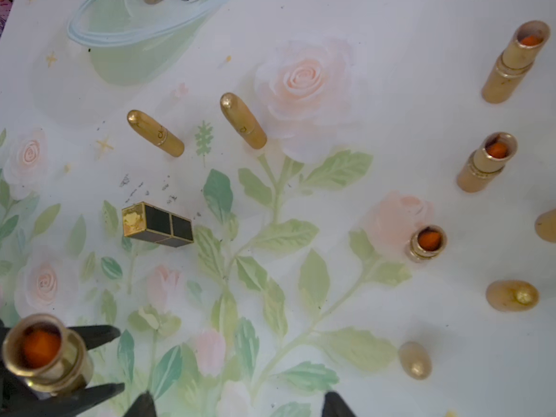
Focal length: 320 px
For alignment with the gold bullet-shaped cap at (148, 128), is a rightward move of the end effector required? Reply YES or NO.
NO
How much left-right adjustment before the fingers are lined up with the gold lipstick tube at (516, 59)? Answer in a sentence.
Laterally, the gold lipstick tube at (516, 59) lies away from the gripper tips by 172 millimeters to the right.
In its own camera frame, must the tool tip rise or drop to point straight at the gold bullet-shaped cap at (148, 128)? Answer in a sentence.
For the fingers to point right at the gold bullet-shaped cap at (148, 128), the wrist-cam view says move up.
In the direction the gripper is pointing, how far off is the gold bullet-shaped cap at (148, 128)? Answer in a sentence.
To be level with the gold bullet-shaped cap at (148, 128), the gripper must still advance 238 millimeters.
